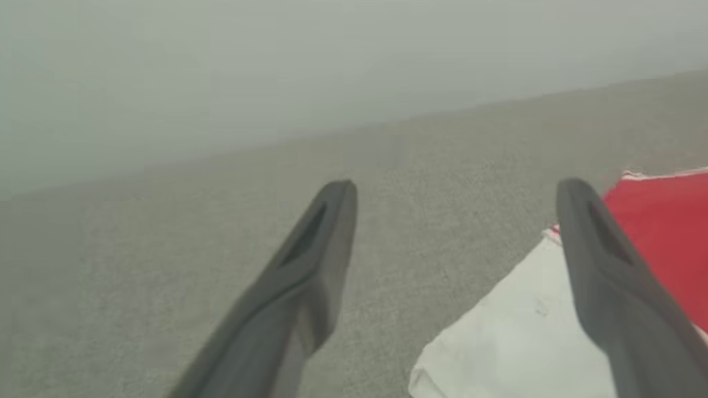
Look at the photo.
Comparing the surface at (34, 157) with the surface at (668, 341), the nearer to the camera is the surface at (668, 341).
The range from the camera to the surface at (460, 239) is 0.305 m.
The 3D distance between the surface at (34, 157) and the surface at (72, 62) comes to 0.114 m.
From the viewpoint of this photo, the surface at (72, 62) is 0.524 m away.
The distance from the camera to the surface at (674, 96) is 0.410 m.
